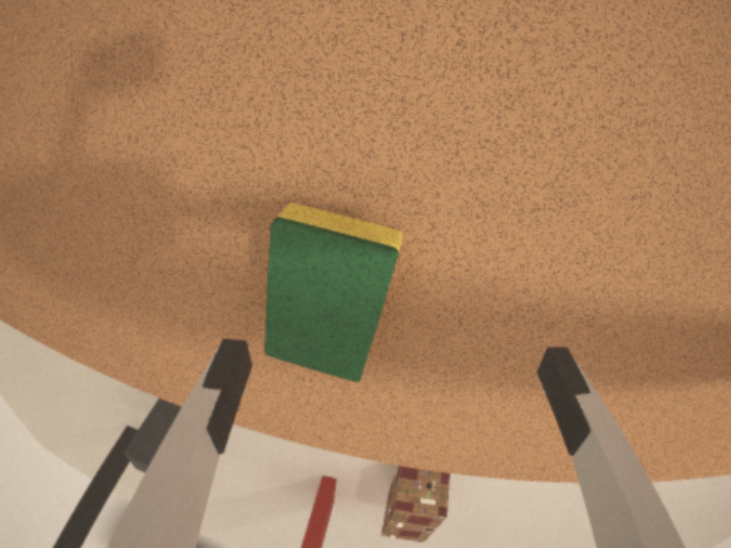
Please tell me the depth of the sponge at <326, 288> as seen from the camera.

Close to 7.5 inches.

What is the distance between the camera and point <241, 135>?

It's roughly 7.1 inches from the lens.

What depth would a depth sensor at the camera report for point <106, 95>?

I'd say 6.9 inches.

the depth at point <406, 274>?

It's 8.2 inches away.

